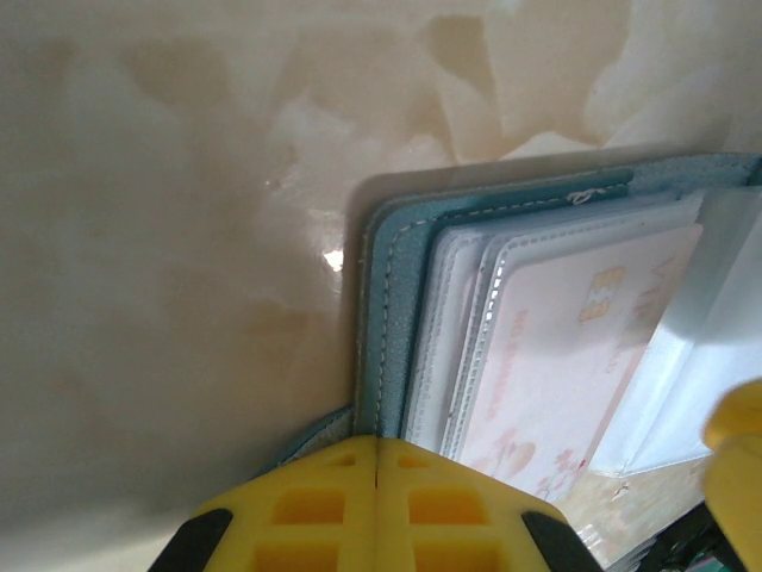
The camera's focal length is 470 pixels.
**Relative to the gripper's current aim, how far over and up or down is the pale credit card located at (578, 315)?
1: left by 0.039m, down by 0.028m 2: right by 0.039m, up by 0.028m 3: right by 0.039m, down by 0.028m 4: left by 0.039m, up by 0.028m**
2

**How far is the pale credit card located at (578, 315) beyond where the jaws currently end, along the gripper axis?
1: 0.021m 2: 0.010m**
2

